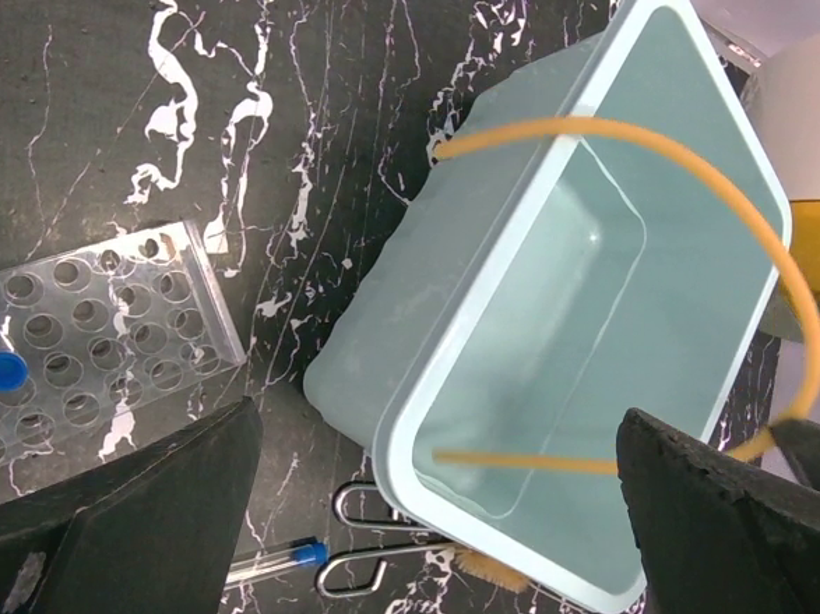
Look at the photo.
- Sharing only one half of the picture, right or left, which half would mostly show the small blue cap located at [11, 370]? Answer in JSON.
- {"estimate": "left"}
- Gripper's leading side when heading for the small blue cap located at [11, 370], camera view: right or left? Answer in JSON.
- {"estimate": "left"}
